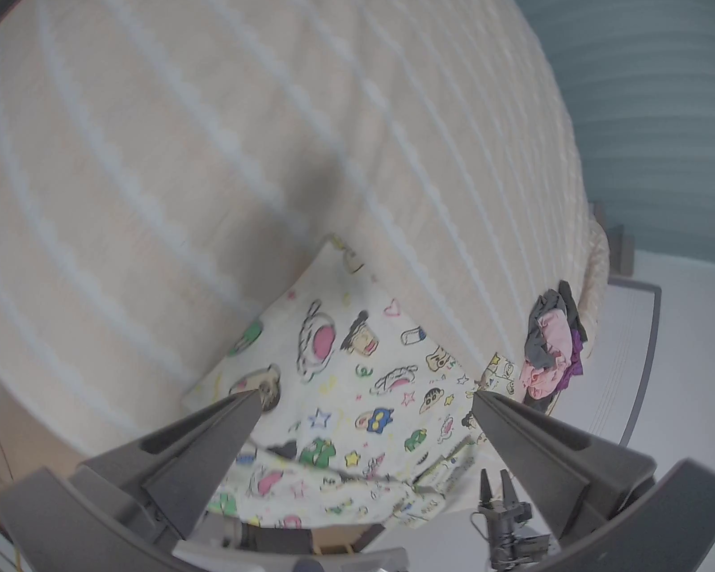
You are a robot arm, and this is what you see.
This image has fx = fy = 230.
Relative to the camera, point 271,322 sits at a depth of 19 centimetres.
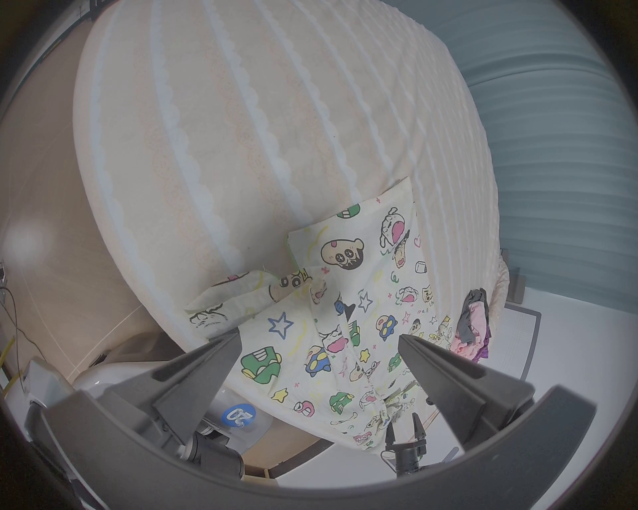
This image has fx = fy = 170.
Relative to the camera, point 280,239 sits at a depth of 16 centimetres.
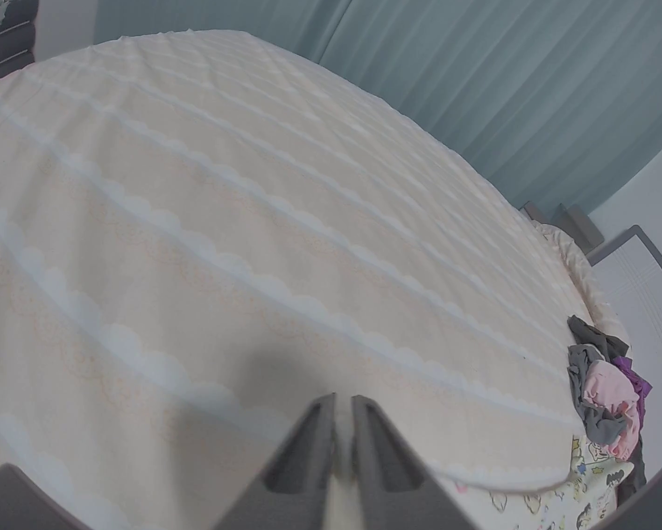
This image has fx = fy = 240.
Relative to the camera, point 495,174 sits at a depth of 106 centimetres.
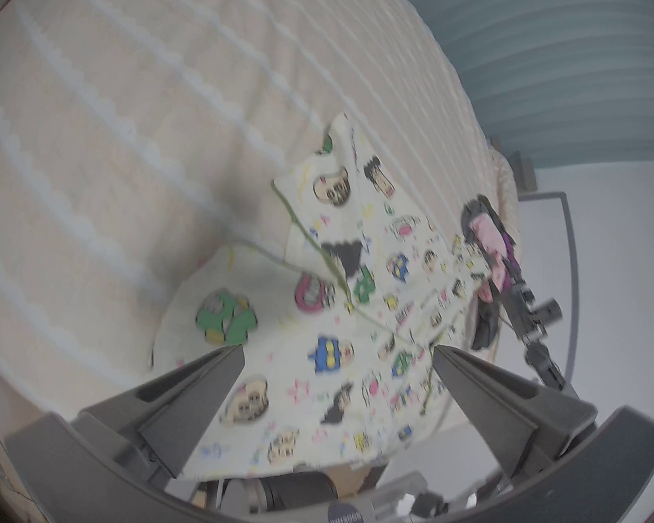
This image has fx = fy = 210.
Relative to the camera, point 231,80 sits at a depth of 15 centimetres.
